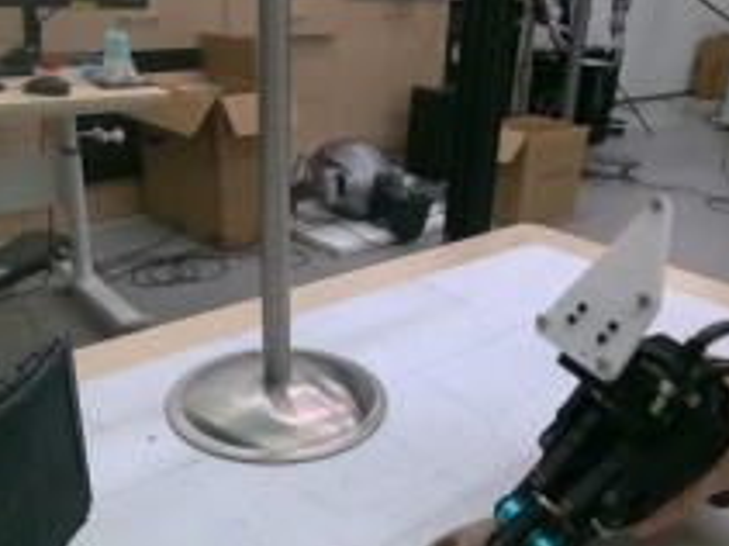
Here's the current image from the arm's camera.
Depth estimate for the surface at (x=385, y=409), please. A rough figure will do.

50 cm

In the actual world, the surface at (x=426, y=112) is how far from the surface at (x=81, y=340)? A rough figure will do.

203 cm

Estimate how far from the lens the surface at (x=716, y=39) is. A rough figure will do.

518 cm

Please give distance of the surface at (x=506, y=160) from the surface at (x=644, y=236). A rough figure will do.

261 cm

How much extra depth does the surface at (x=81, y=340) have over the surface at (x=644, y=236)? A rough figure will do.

164 cm

